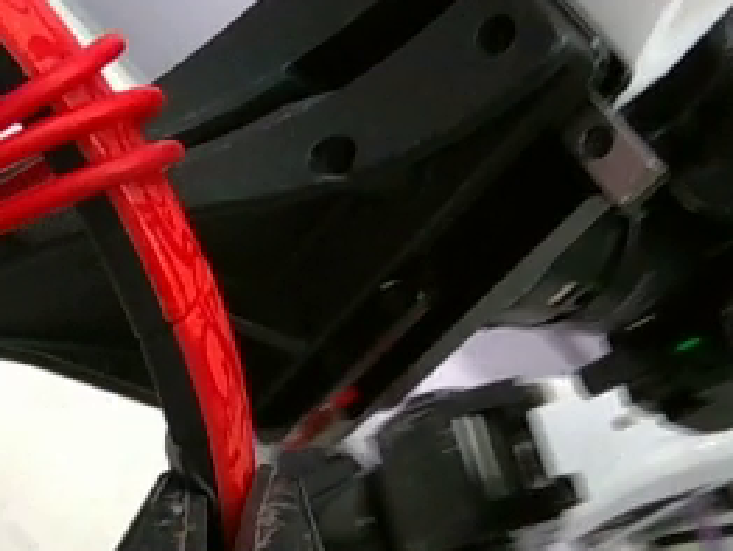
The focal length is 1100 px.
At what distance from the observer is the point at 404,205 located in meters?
0.202

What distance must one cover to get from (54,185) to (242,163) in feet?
0.228

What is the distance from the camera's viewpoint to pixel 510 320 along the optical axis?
0.257 metres

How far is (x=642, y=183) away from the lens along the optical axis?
20.0cm

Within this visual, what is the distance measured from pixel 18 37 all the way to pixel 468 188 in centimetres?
9.9

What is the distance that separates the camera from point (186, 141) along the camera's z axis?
0.198 m

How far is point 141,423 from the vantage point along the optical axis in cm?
51.9

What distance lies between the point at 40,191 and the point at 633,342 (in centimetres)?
22.8

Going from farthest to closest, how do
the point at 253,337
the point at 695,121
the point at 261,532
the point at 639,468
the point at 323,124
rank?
the point at 639,468, the point at 695,121, the point at 253,337, the point at 323,124, the point at 261,532

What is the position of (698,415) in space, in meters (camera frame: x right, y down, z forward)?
(0.097, 0.041, 0.328)

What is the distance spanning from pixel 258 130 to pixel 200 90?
0.016 m

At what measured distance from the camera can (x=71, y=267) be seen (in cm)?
18.5

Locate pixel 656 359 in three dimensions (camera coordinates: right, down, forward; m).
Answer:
(0.081, 0.024, 0.318)

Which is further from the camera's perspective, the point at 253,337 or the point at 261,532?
the point at 253,337

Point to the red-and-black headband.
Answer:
(135,194)

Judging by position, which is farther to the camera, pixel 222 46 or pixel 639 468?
pixel 639 468

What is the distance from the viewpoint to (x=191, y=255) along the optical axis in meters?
0.132

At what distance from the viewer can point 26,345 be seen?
19.4cm
